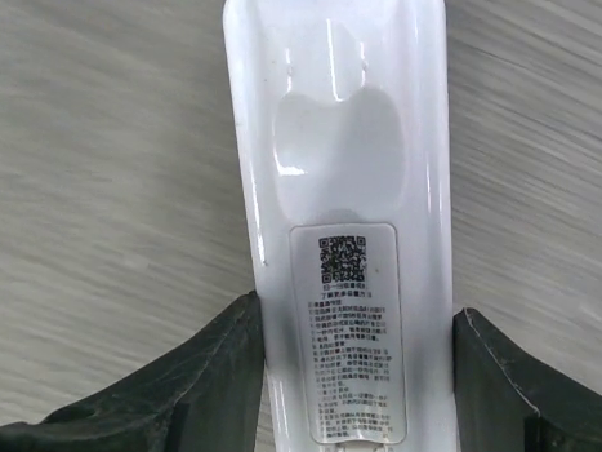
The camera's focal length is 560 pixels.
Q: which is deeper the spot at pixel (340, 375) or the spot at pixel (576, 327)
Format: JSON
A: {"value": "spot at pixel (576, 327)"}
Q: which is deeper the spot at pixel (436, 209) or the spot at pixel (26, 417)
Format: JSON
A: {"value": "spot at pixel (26, 417)"}
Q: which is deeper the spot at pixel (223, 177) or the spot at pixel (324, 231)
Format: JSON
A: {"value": "spot at pixel (223, 177)"}
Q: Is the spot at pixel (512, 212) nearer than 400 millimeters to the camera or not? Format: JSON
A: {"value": true}
